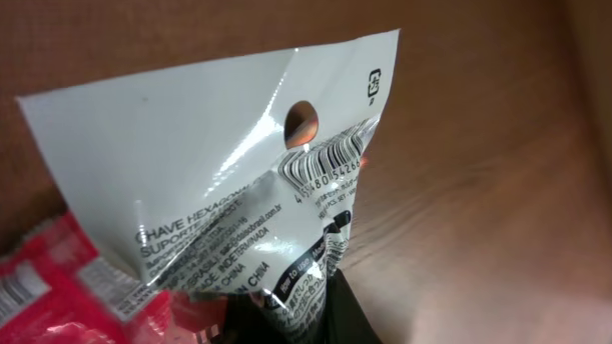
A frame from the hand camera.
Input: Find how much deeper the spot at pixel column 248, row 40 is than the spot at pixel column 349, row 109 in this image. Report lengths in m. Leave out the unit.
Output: 0.115
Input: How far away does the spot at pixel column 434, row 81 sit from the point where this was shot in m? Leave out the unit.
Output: 0.335
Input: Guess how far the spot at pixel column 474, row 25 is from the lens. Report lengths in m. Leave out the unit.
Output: 0.386
